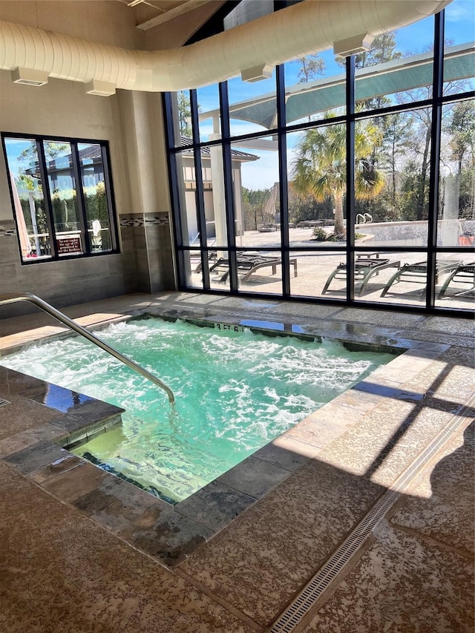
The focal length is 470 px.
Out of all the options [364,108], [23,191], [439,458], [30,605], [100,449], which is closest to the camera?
[30,605]

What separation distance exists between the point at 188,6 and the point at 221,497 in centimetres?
696

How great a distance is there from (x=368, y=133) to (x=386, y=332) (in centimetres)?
258

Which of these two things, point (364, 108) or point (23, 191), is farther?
point (23, 191)

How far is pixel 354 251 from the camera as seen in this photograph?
6.11m

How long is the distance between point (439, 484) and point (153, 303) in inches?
219

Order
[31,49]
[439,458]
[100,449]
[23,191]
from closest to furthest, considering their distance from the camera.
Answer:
[439,458]
[100,449]
[31,49]
[23,191]

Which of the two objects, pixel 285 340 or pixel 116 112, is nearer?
pixel 285 340

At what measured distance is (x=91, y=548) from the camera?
193cm

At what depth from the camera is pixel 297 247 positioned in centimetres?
665

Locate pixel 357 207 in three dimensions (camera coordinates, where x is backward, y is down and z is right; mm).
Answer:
(-5988, -1398, 1536)

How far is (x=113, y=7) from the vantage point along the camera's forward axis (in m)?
7.07

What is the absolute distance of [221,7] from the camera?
657 centimetres

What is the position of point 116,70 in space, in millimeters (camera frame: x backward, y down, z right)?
(-5402, -2849, -1403)

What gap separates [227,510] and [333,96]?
17.9 feet

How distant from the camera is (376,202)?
5.86m

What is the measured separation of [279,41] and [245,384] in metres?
3.34

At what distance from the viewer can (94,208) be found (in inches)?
308

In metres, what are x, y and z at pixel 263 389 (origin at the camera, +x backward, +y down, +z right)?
(-4.14, 0.64, 0.23)

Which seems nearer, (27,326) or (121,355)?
(121,355)

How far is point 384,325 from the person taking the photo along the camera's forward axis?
203 inches

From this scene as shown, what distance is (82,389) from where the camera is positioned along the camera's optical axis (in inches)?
171

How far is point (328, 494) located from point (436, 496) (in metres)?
0.49
